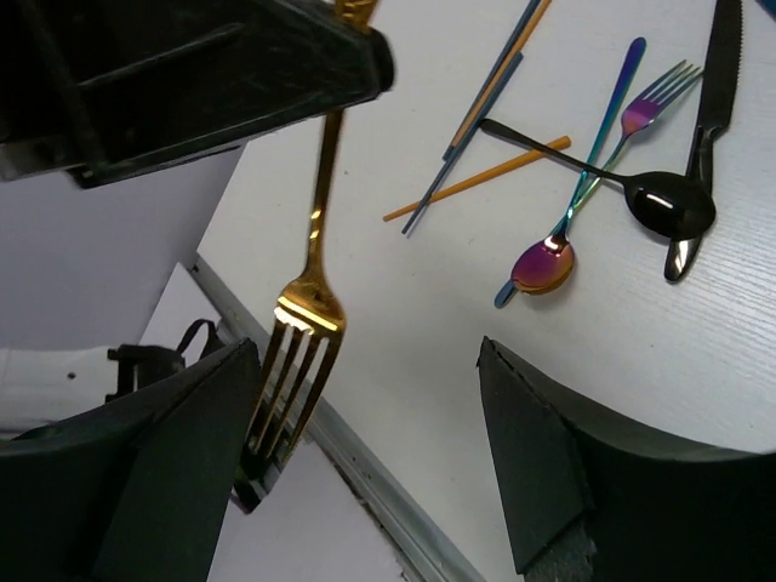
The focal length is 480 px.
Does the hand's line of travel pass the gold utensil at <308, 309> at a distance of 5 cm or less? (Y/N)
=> Y.
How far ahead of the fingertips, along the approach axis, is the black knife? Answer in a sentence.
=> The black knife lies ahead of the gripper tips, along the gripper axis, by 23.4 cm.
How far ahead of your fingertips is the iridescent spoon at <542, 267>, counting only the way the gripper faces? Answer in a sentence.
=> The approach depth from the fingertips to the iridescent spoon at <542, 267> is about 14.1 cm.
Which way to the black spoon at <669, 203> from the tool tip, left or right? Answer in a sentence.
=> To grasp the black spoon at <669, 203>, the jaws have to slide right.
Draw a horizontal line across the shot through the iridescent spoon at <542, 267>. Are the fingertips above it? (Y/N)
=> N.
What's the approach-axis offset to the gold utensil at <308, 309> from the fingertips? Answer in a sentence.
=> Counting only the direction the gripper points, the gold utensil at <308, 309> is ahead of the jaw tips by 1.5 cm.
